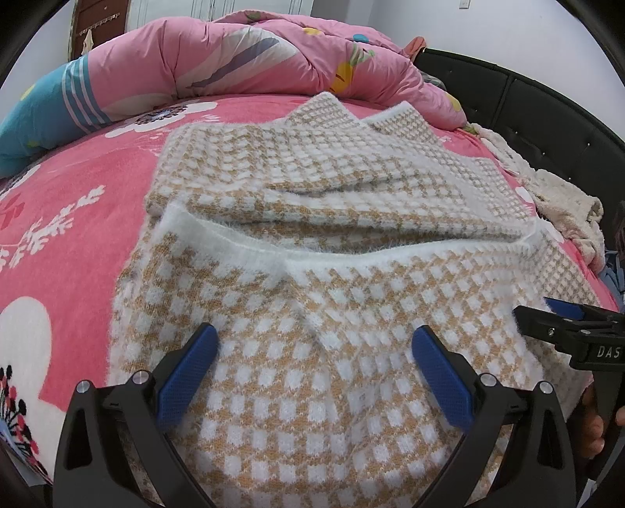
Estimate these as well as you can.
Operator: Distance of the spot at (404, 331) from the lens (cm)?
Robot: 15.9 centimeters
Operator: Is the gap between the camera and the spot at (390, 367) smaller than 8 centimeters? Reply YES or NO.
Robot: NO
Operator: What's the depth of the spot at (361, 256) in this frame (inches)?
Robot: 7.6 inches
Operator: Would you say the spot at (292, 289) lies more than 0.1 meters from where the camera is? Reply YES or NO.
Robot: YES
